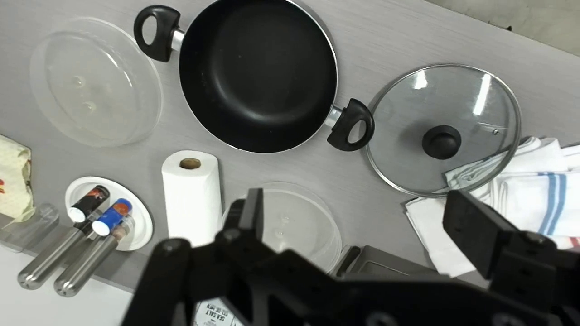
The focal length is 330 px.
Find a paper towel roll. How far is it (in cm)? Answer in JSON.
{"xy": [192, 203], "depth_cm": 67.1}
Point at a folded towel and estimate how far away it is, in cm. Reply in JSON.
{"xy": [521, 203], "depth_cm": 59.0}
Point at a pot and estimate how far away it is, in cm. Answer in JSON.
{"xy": [261, 77], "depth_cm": 59.2}
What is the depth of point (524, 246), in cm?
11.1
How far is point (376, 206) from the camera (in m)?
0.700
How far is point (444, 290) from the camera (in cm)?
9.4
